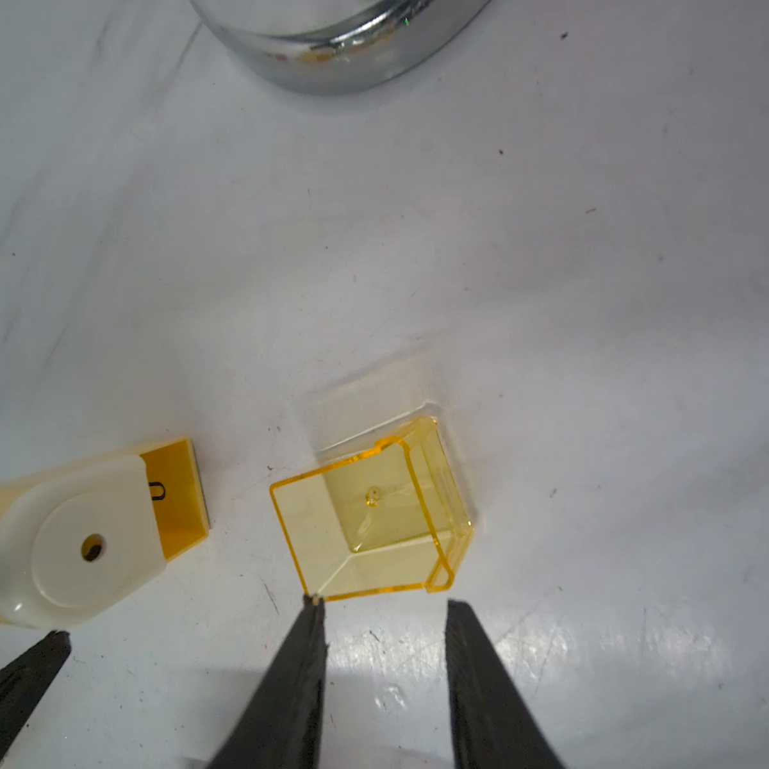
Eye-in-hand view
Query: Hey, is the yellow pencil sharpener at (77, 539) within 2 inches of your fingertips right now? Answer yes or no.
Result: No
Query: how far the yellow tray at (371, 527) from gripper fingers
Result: 83 millimeters
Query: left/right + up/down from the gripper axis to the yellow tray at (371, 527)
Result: Left: 7 millimeters, down: 41 millimeters
